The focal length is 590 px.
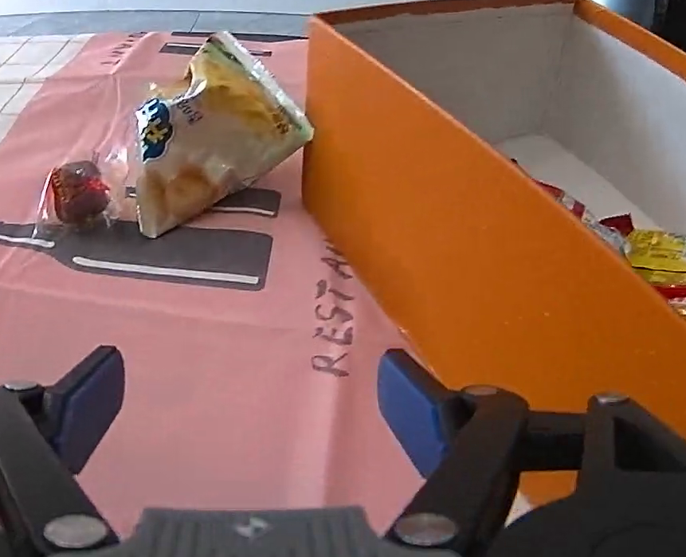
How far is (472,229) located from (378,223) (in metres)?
0.070

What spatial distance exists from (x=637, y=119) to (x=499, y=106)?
99 mm

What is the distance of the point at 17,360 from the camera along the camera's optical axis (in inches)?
9.95

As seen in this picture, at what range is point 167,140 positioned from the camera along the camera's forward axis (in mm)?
316

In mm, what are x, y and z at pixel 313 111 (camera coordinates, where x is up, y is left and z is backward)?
(87, 15, -306)

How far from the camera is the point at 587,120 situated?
1.312ft

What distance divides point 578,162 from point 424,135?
0.796 feet

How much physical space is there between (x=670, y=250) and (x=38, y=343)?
348 mm

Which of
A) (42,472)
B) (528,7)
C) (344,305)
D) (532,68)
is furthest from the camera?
(532,68)

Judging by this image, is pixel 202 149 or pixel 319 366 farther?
pixel 202 149

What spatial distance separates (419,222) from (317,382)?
84mm

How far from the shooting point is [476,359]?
24.3 centimetres

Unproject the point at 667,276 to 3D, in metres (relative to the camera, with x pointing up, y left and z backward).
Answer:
(-0.003, -0.183, -0.301)

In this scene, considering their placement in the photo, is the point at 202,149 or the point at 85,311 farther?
the point at 202,149

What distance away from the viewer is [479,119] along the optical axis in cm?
39.4

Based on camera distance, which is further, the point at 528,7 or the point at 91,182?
the point at 528,7

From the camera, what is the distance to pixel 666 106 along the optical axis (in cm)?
33.5

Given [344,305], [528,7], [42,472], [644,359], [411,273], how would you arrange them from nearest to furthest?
1. [42,472]
2. [644,359]
3. [411,273]
4. [344,305]
5. [528,7]

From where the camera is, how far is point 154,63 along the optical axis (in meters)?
0.468

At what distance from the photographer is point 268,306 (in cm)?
29.8

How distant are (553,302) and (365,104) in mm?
124

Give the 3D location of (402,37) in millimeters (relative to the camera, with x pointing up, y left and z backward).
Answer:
(132, -36, -312)

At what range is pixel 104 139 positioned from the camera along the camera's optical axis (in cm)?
38.8
